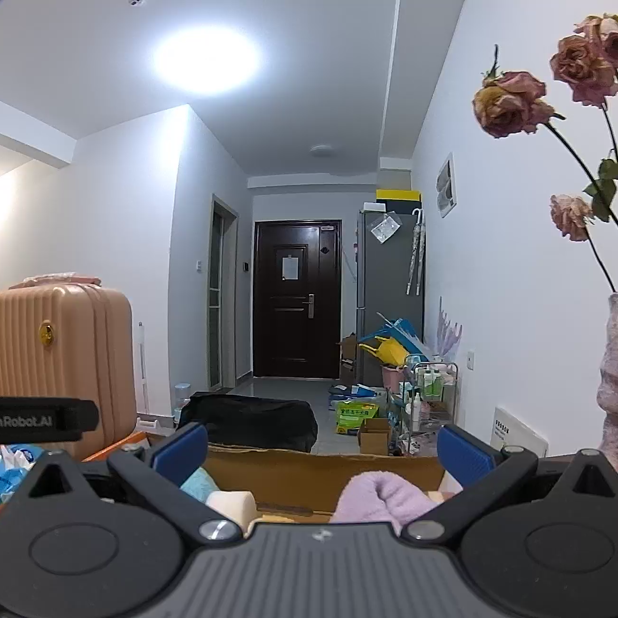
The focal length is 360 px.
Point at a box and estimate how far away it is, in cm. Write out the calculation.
Position in the image: (374, 436)
Endpoints: (358, 436), (390, 436)
Span in pixels = 390 - 358 = 32 px
Actual span ≈ 18.7 cm
Distance from the camera = focal length · actual span / span in pixels = 360 · 18.7 / 32 = 210.4 cm
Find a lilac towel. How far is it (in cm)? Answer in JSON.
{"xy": [374, 496], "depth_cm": 19.4}
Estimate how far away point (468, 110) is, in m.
1.416
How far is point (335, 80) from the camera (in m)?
2.174
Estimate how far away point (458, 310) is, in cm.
189.7
